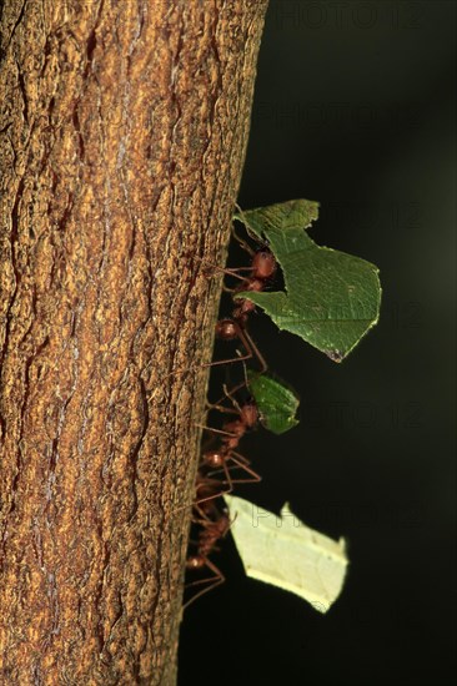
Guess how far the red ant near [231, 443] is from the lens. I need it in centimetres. Approximately 16.4 centimetres.
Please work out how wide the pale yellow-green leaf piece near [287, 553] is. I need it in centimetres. Approximately 0.7 centimetres.
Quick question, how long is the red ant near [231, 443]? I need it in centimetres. Approximately 1.1 centimetres.
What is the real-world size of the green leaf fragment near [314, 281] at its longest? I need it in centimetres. Approximately 1.5 centimetres.
